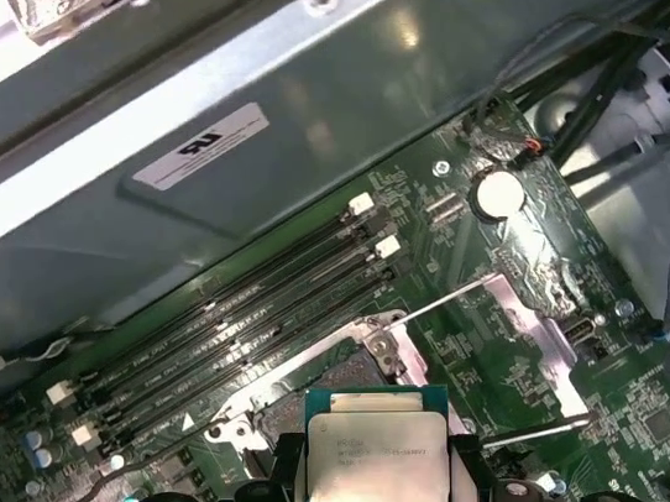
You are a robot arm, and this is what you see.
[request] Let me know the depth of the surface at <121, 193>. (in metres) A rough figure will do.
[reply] About 0.11 metres
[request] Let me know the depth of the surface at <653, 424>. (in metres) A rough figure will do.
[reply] About 0.21 metres
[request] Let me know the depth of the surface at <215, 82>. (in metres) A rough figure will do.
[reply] About 0.07 metres
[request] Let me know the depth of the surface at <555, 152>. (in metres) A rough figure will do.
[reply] About 0.23 metres
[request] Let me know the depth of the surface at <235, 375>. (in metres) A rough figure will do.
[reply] About 0.22 metres
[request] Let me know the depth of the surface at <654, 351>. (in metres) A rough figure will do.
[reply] About 0.21 metres
